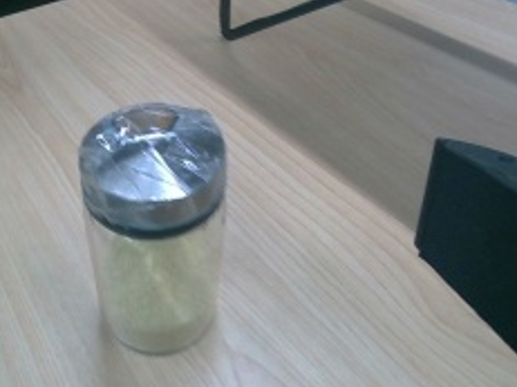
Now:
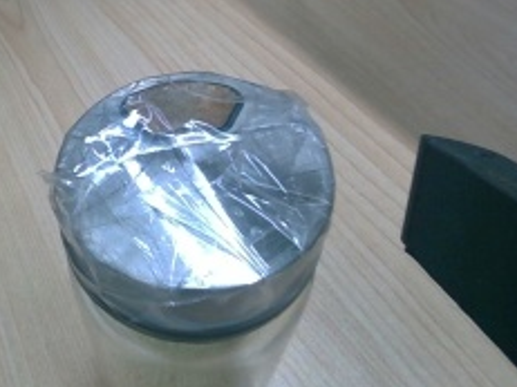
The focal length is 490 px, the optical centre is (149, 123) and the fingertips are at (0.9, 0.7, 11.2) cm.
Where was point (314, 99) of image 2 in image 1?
[245, 130]
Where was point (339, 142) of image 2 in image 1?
[262, 158]
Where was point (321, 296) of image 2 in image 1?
[250, 260]
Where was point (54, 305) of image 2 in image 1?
[65, 279]
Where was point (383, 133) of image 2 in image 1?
[295, 151]
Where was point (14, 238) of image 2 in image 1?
[30, 238]
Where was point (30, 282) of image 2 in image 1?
[45, 266]
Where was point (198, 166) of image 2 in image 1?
[154, 148]
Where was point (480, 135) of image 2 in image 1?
[361, 149]
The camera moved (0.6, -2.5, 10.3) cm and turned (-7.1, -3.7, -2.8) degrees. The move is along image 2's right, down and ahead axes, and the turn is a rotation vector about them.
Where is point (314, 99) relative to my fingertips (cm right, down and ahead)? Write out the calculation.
Same point in image 1: (245, 130)
Lens distortion: small
With the camera's turn undone = (245, 130) rotated by (7.1, 3.7, 2.8) degrees = (280, 74)
Parallax in x = 280 − 314 = -34 px
Pixels from centre = 280 − 149 = 131 px
Depth = (focal length × move right − pixels from centre × move ahead) / parallax = (490 × 0.6 − 131 × 10.3) / (-34) = (294 − 1349.3) / (-34) = -1055.3 / (-34) = 31.0 cm
Right of the camera = (x − centre x) × depth / focal length = (314 − 149) × 31.0 / 490 = 10.4 cm
Down from the camera = (y − centre y) × depth / focal length = (99 − 123) × 31.0 / 490 = -1.5 cm
From the fingertips = (right, down, depth) − fingertips = (10.4, -1.5, 31.0) − (0.9, 0.7, 11.2) = (9.5, -2.2, 19.8) cm
Between the fingers? no
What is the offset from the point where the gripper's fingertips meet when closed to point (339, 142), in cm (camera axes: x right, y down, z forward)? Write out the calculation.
Same point in image 1: (262, 158)
Lens distortion: small
With the camera's turn undone = (262, 158) rotated by (7.1, 3.7, 2.8) degrees = (295, 104)
Parallax in x = 295 − 339 = -44 px
Pixels from centre = 295 − 149 = 146 px
Depth = (focal length × move right − pixels from centre × move ahead) / parallax = (490 × 0.6 − 146 × 10.3) / (-44) = (294 − 1503.8) / (-44) = -1209.8 / (-44) = 27.5 cm
Right of the camera = (x − centre x) × depth / focal length = (339 − 149) × 27.5 / 490 = 10.7 cm
Down from the camera = (y − centre y) × depth / focal length = (142 − 123) × 27.5 / 490 = 1.1 cm
From the fingertips = (right, down, depth) − fingertips = (10.7, 1.1, 27.5) − (0.9, 0.7, 11.2) = (9.8, 0.4, 16.3) cm
Between the fingers? no
